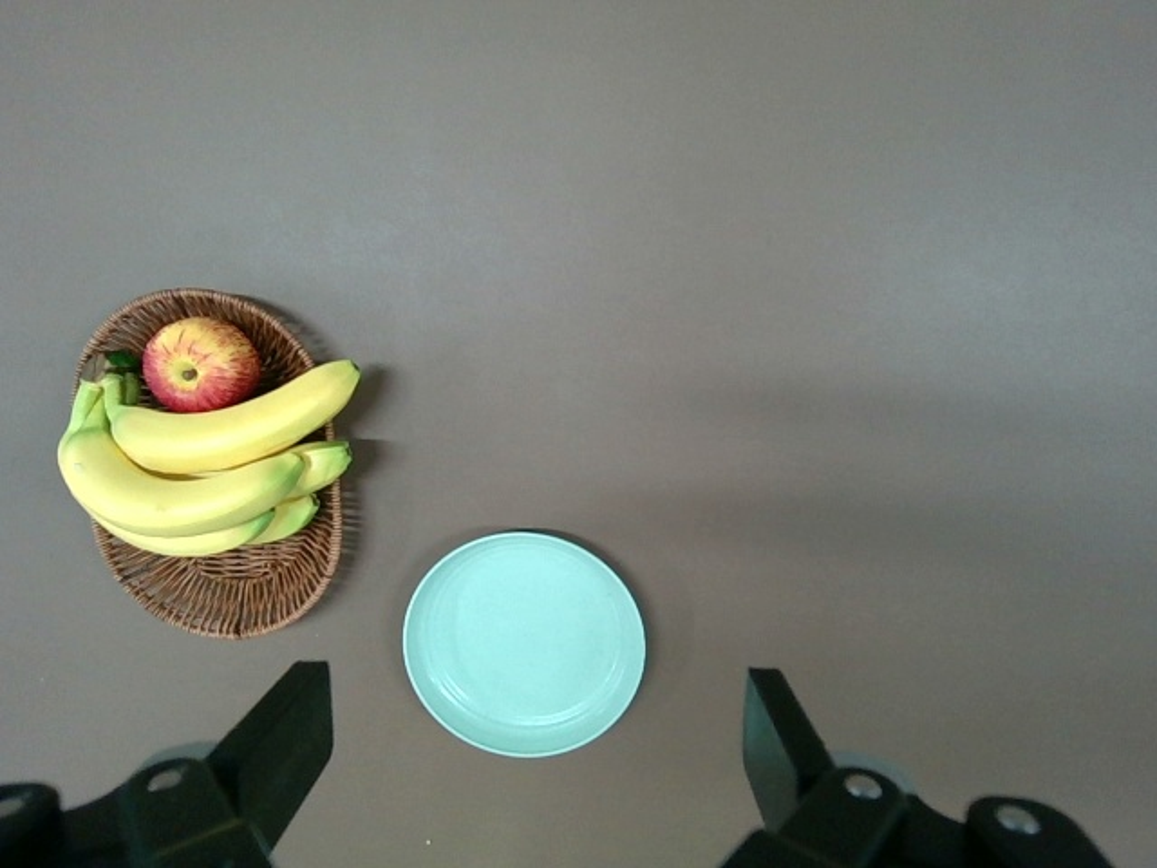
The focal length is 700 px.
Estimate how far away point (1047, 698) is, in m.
0.589
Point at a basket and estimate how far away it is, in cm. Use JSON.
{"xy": [217, 588], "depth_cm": 58.3}
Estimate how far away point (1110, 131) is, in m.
0.508
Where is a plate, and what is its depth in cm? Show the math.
Pixel: (525, 642)
Opposite edges: (402, 645), (646, 645)
Size in the image = 646 - 402 = 244 px
True size ≈ 20.2 cm
Distance = focal length * true size / size in the image = 700 * 20.2 / 244 = 58.0 cm
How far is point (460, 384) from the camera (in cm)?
55.7
